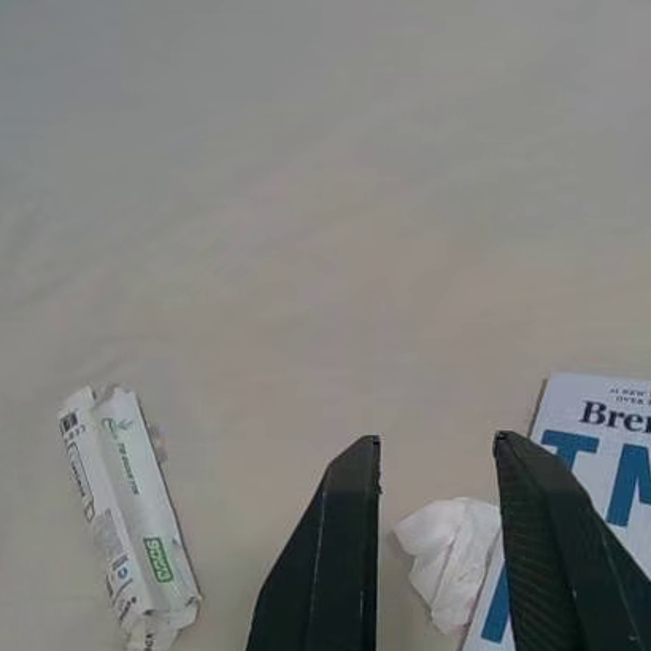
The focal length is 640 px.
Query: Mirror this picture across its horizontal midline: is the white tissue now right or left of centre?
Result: Right
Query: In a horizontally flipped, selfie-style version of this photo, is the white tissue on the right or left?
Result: Left
